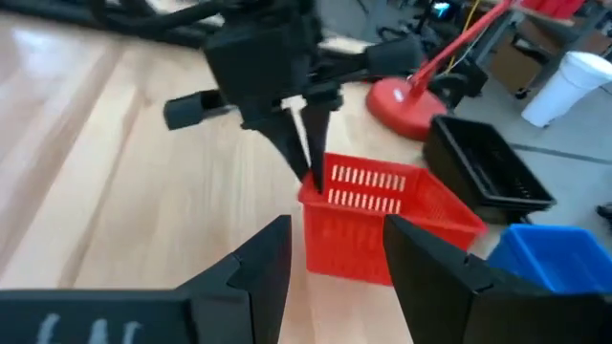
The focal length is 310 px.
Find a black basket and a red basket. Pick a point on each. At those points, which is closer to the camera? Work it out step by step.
Black basket: pixel (460, 153), depth ≈ 38.5 cm
Red basket: pixel (375, 187), depth ≈ 29.6 cm
Comparison: 29.6 < 38.5
Closer: red basket
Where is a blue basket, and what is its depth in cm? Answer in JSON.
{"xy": [553, 254], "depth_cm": 35.9}
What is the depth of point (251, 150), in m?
0.38
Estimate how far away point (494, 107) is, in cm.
279.0
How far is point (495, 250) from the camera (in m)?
0.33
